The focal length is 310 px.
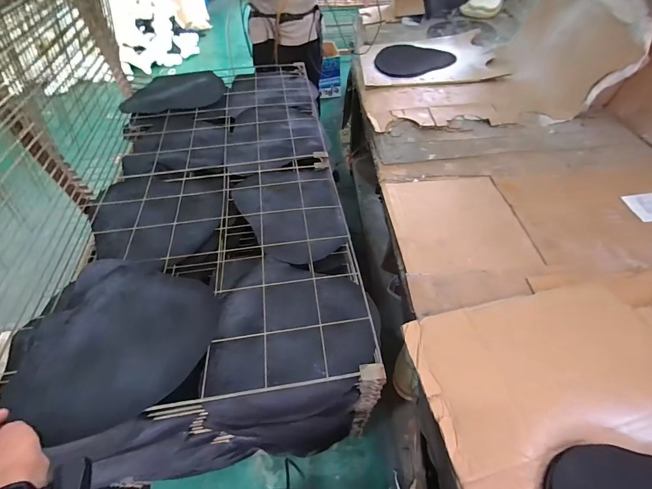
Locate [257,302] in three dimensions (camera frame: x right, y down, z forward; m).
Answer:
(-0.138, 0.117, 0.619)

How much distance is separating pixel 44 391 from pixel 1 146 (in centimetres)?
47.1

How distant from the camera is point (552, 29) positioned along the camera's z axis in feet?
4.443

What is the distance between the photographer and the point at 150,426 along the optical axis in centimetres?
50.7

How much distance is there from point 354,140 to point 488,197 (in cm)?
119.3

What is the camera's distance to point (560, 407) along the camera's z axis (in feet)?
1.877

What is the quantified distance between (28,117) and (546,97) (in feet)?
5.444

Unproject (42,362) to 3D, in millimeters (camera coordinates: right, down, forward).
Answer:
(-470, 196, 512)

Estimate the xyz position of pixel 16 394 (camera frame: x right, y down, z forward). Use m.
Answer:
(-0.483, 0.234, 0.483)

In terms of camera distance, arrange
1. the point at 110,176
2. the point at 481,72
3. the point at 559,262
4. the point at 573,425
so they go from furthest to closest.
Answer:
the point at 481,72 → the point at 110,176 → the point at 559,262 → the point at 573,425

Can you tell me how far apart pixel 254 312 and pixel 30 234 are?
0.532 m

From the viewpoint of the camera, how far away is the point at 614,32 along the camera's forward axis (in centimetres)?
113.7

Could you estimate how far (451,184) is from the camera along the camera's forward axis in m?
1.004

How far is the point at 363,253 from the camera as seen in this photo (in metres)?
1.688

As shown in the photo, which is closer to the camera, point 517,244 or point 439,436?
point 439,436

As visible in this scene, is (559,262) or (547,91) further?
(547,91)

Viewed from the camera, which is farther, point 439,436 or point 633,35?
point 633,35

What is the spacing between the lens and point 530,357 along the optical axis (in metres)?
0.611

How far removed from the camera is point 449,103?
1.238 metres

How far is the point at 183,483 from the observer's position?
3.721ft

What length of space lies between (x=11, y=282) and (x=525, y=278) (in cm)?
113.6

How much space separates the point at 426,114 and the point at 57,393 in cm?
129.3

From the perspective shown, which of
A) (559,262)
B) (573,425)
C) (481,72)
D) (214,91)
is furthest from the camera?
(481,72)
